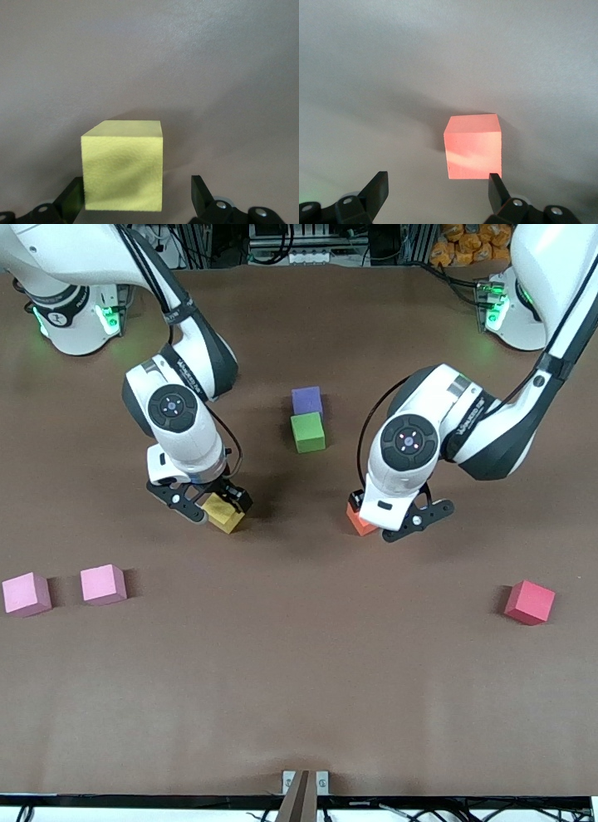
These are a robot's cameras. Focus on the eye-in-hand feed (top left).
the yellow block at (124, 165) height off gripper centerline, wrist view: up: 0.028 m
lateral correction for the yellow block at (124, 165): left: 0.007 m
